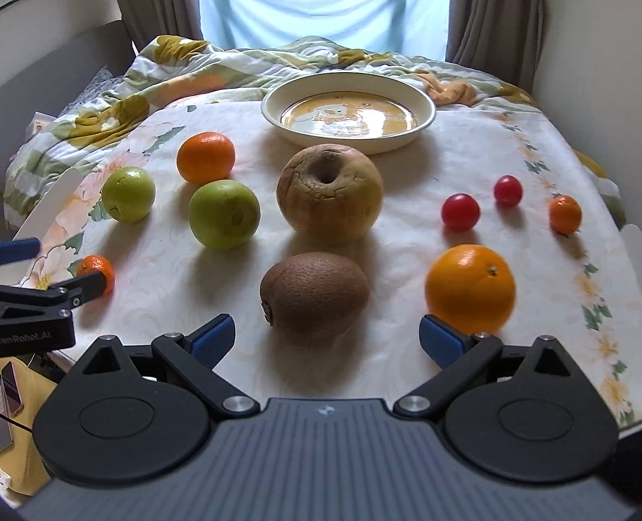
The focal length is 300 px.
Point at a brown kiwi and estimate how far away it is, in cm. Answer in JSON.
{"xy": [314, 291], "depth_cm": 15.1}
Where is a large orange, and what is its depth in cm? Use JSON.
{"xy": [470, 285], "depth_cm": 14.4}
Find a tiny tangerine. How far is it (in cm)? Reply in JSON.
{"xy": [565, 214], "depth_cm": 20.4}
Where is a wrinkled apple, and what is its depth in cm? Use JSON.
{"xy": [329, 194], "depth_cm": 17.7}
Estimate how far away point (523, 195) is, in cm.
25.0
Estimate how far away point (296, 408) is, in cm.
5.5
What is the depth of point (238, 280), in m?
0.200
